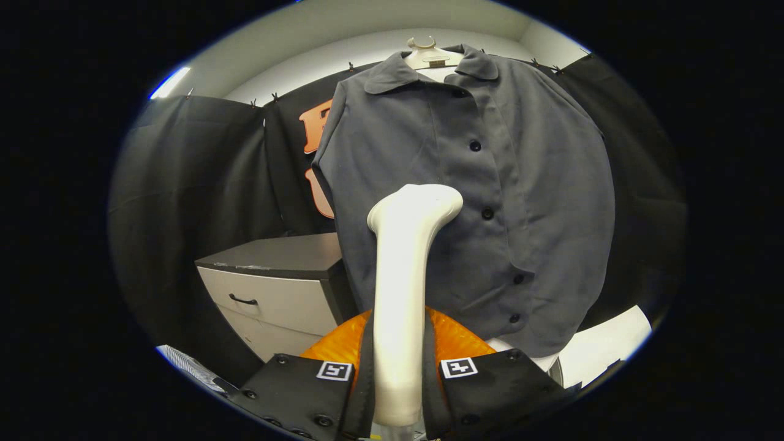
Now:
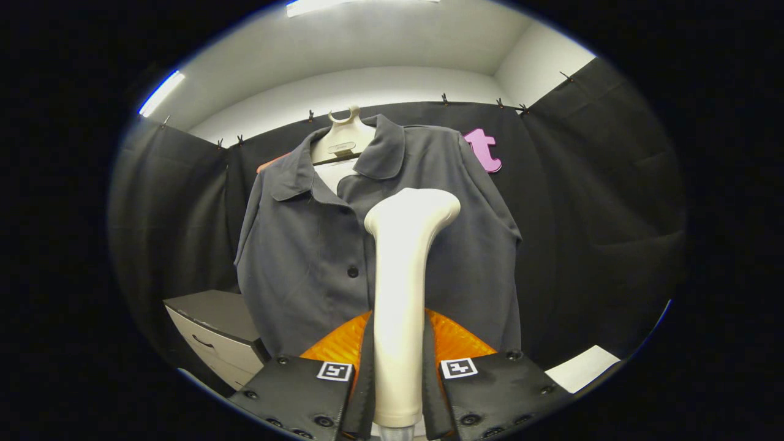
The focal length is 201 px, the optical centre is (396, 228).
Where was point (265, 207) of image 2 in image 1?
[356, 103]
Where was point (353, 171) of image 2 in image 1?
[455, 72]
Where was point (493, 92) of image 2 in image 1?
[524, 54]
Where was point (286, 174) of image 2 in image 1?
[379, 76]
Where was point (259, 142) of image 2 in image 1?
[298, 95]
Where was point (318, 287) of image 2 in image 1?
[434, 168]
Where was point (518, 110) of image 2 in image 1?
[553, 70]
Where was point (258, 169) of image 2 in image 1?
[301, 117]
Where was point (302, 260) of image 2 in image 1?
[413, 141]
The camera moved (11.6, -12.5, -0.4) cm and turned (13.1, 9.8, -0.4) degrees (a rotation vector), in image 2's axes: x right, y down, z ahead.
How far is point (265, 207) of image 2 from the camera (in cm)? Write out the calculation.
In image 1: (356, 103)
Lens distortion: too large to triangulate
Depth ≈ 28.7 cm
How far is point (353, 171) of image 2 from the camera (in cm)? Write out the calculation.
In image 1: (455, 72)
Lens distortion: too large to triangulate
Depth ≈ 27.9 cm
